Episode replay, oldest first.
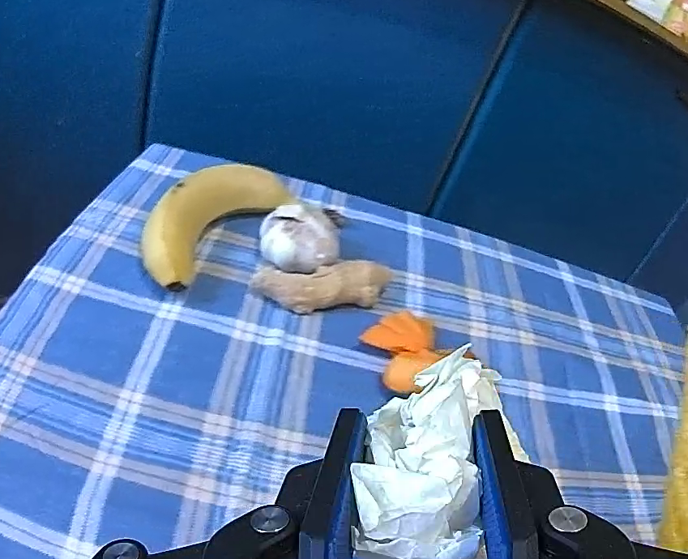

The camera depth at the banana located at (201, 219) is 33.4 cm.
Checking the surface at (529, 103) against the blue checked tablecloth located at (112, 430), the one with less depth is the blue checked tablecloth located at (112, 430).
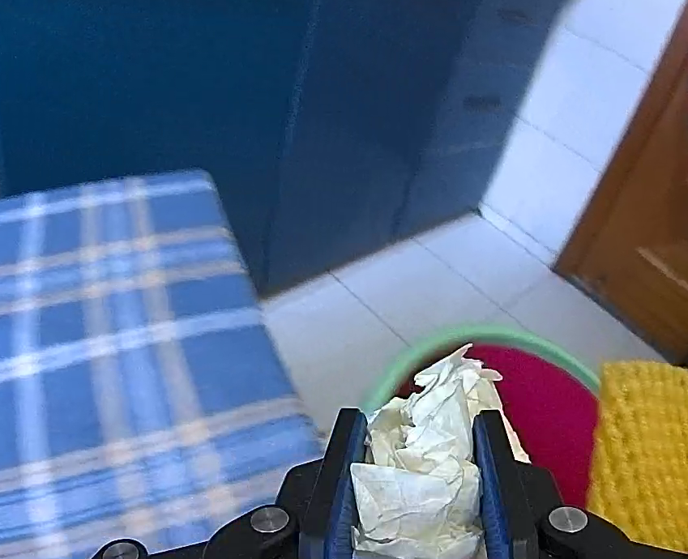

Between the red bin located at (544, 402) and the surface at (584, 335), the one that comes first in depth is the red bin located at (544, 402).
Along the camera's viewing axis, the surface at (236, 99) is 69.4 cm out.
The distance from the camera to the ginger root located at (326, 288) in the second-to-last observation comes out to 31.7 cm.
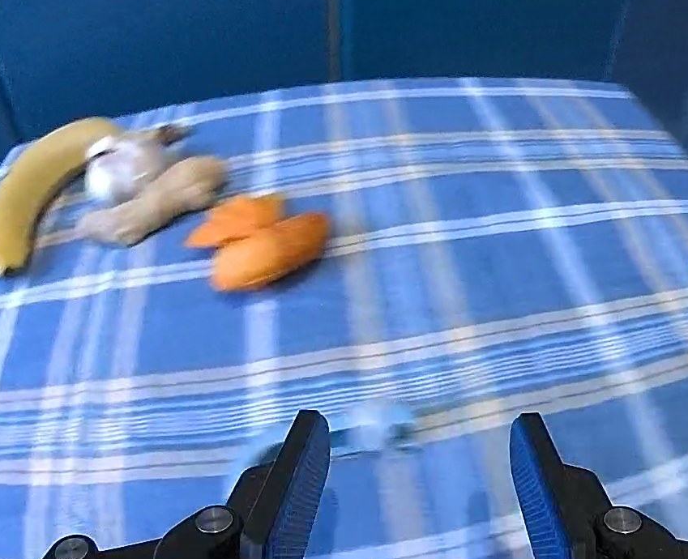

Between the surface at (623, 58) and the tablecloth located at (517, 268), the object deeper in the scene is the surface at (623, 58).
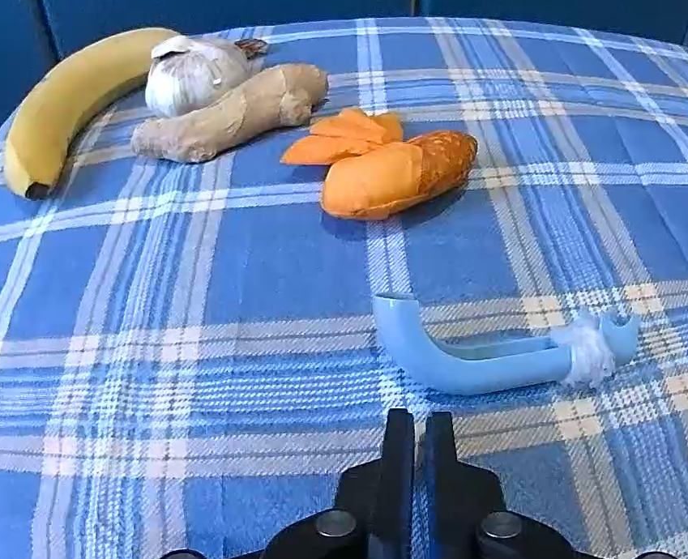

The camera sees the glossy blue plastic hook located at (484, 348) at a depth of 14.2 cm.
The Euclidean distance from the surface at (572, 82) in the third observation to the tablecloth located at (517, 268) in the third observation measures 24.5 cm.
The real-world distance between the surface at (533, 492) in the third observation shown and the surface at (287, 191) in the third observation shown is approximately 22.9 cm.
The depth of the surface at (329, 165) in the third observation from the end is 93.1 cm.
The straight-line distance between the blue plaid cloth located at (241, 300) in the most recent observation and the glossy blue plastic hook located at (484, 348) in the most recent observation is 7.9 cm.
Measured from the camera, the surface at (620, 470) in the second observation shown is 14.5 cm away.
